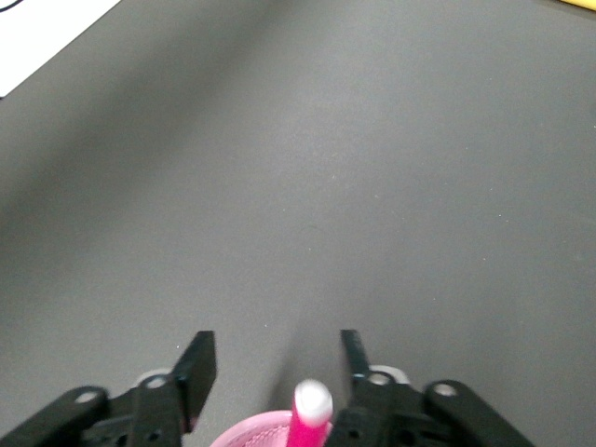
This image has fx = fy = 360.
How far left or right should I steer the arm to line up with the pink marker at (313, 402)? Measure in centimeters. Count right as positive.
1.6
